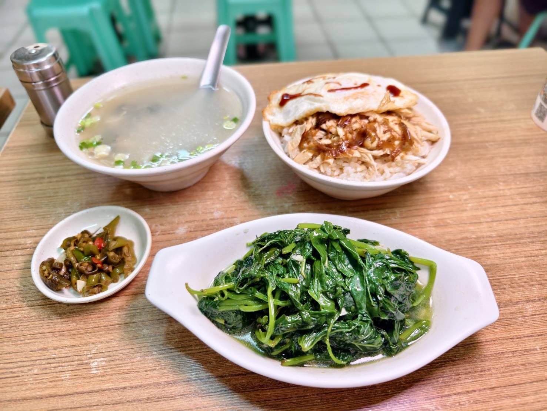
- Estimate how far from the lens the fried egg @ <336, 97> is. In millimeters, please.
- 423 mm
- Along the viewing direction, how far away is the stir-fried green vegetable @ <319, 296>? In millimeters, please.
- 334 mm
- Camera distance of the stainless steel pepper shaker @ <42, 80>? In millimeters, please.
- 460 mm
- What's the length of the vector from the stainless steel pepper shaker @ <42, 80> to the pickled green chili @ <90, 261>? In millimeters, please.
- 186 mm
